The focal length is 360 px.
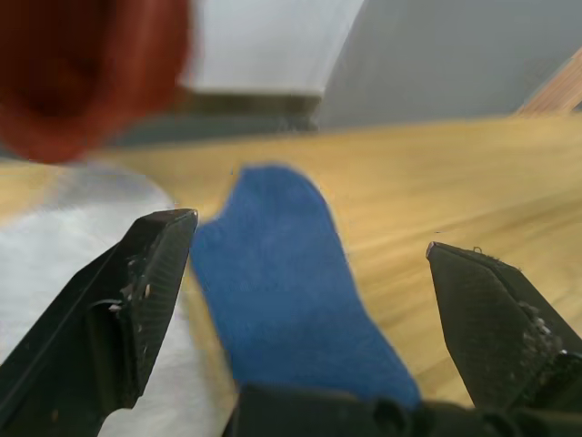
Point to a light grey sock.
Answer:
[65,236]

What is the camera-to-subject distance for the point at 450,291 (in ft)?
0.308

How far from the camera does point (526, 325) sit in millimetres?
66

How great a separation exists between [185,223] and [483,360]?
0.251 feet

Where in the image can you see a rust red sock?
(82,72)

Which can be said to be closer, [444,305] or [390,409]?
[390,409]

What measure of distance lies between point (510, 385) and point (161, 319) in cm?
7.1

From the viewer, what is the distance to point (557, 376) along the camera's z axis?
0.198ft

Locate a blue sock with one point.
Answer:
(281, 274)

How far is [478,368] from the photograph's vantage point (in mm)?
78

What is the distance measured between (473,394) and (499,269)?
29 millimetres

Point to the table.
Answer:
(436, 174)

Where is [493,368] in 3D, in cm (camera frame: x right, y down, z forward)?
(4.2, 3.1, 7.4)

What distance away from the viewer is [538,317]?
0.065 meters

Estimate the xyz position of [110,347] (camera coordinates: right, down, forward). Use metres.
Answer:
(-0.033, 0.023, 0.064)

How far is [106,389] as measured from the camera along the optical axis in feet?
0.215

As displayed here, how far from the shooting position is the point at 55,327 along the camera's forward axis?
2.25 inches

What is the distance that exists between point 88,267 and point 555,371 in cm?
8.5

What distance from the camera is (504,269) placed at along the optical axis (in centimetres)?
7.7
